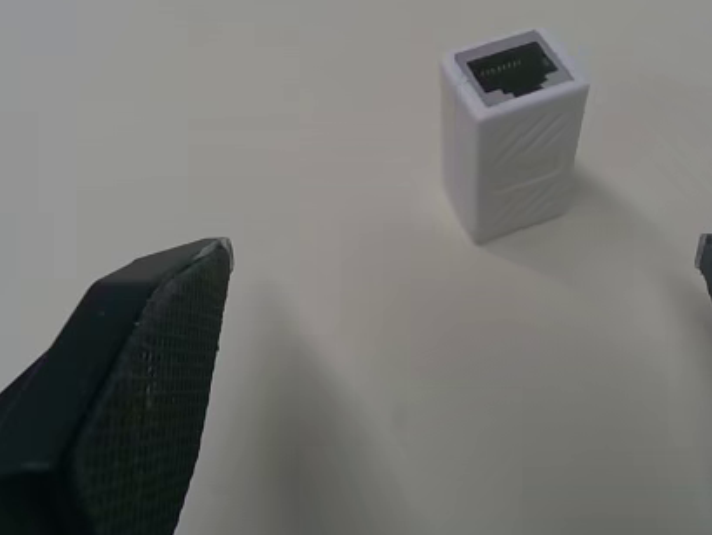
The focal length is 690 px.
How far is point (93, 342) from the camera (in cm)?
6.5
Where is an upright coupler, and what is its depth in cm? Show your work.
Location: (514, 133)
Endpoints: (443, 136), (578, 136)
Size in pixels = 578 - 443 = 135 px
True size ≈ 2.2 cm
Depth = focal length · true size / size in pixels = 690 · 2.2 / 135 = 11.2 cm
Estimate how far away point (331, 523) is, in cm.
9.4
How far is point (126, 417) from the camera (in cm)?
6.4
